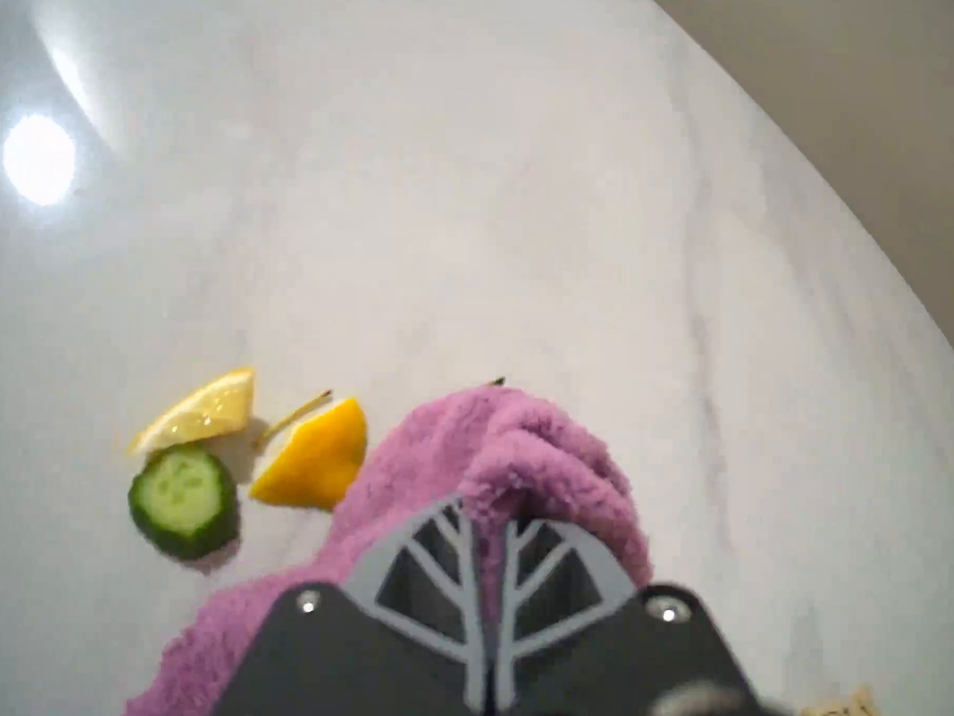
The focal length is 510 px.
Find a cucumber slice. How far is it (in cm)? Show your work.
Location: (182, 500)
Opposite edges: (134, 523), (236, 482)
Size in the image = √((236 - 134)² + (523 - 482)²) = 110 px
Actual size ≈ 2.7 cm
Depth = focal length × actual size / size in the image = 510 × 2.7 / 110 = 12.5 cm
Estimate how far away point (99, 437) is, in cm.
12.3
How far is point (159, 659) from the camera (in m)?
0.107
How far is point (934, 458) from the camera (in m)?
0.385
